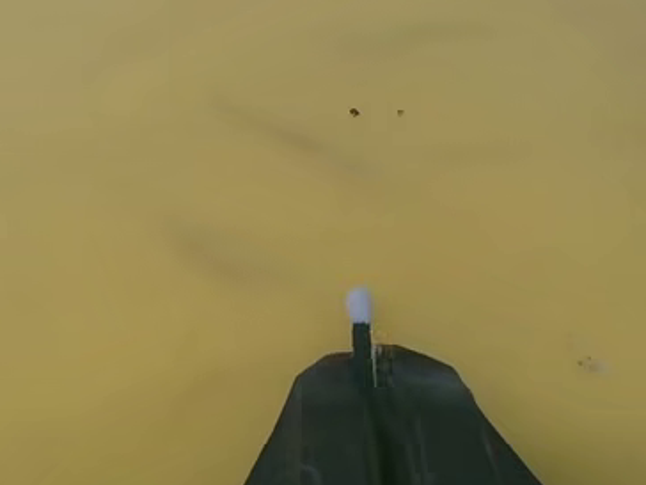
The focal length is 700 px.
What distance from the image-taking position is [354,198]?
143 millimetres

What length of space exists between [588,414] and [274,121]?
94mm

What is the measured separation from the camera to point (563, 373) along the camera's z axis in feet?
0.366

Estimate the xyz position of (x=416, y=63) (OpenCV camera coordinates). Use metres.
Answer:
(0.024, -0.045, 0.180)

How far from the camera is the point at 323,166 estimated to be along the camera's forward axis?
5.92 inches

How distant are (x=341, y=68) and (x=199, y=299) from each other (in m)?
0.082

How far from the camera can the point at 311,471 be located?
0.217ft

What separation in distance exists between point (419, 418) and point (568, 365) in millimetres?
50

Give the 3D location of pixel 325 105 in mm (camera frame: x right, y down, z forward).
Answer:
(1, -32, 167)

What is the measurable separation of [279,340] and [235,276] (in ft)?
0.057

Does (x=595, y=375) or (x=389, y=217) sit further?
(x=389, y=217)

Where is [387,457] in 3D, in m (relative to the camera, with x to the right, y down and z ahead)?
(0.007, 0.022, 0.070)

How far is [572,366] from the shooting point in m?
0.113

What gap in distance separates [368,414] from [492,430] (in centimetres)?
1.3

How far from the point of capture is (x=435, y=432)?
0.233ft

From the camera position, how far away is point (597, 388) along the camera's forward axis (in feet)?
0.360

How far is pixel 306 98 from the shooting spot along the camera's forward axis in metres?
0.169

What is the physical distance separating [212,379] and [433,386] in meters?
0.043

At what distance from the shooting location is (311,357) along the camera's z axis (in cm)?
11.2
